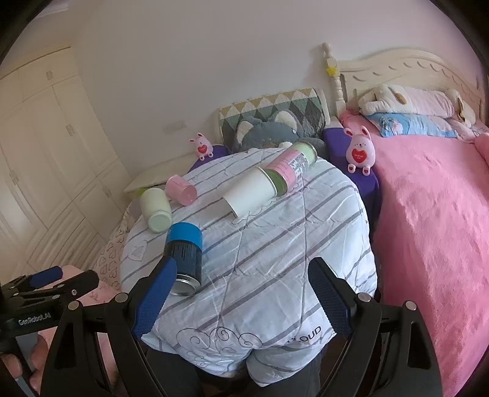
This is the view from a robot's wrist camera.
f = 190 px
If the arm swaps the places of the pale green cup @ column 155, row 210 and the white paper cup @ column 249, row 191, which way does the pale green cup @ column 155, row 210 travel in the image, right or left? -> Right
To crop away whatever lies beyond the pale green cup @ column 155, row 210, on the side opposite the white paper cup @ column 249, row 191, which edge of the image would you trim, right or left? -> Left
